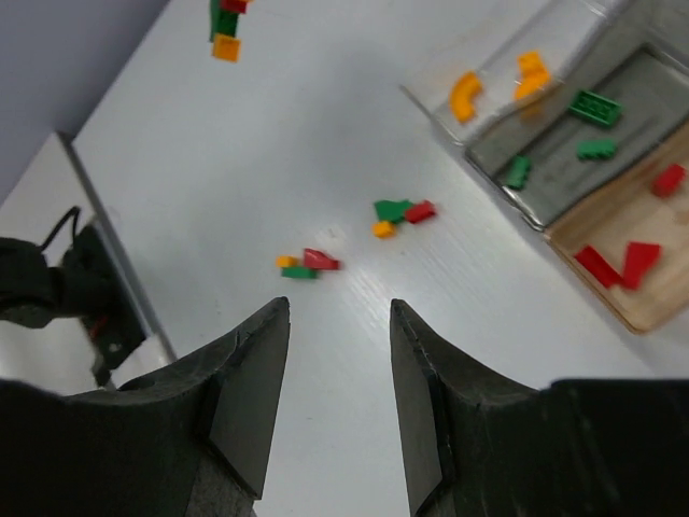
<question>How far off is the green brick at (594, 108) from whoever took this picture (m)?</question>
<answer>0.31 m</answer>
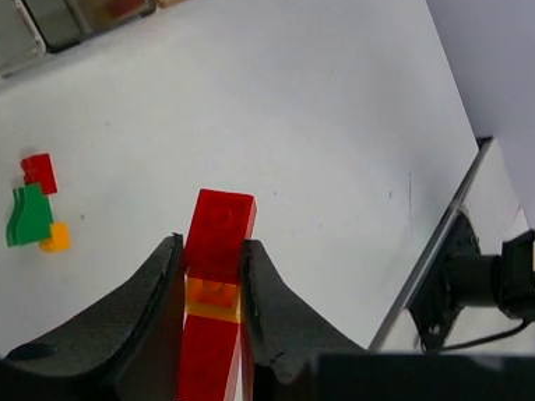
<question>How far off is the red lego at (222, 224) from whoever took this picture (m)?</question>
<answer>0.15 m</answer>
